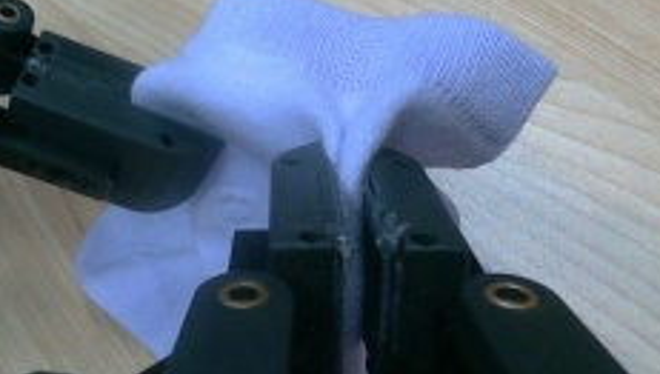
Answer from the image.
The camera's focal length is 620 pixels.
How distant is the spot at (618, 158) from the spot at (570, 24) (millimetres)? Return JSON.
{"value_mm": 51}

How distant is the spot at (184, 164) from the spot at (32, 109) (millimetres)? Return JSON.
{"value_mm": 33}

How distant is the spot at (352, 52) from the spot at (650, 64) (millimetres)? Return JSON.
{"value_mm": 131}

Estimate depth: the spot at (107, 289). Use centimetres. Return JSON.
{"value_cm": 16.5}

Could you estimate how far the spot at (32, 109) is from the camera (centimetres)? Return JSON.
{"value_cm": 10.9}

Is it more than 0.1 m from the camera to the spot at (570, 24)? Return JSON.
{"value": true}

